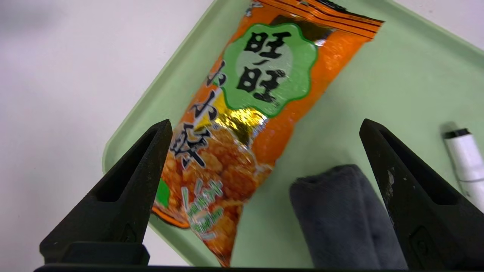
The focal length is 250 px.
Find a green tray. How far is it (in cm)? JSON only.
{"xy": [409, 83], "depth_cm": 19.4}
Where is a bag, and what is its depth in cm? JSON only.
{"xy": [298, 39], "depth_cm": 16.8}
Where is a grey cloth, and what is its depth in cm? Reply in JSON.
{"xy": [352, 242], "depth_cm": 14.8}
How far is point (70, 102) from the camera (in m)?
0.250
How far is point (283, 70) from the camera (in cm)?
16.4
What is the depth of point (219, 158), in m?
0.165
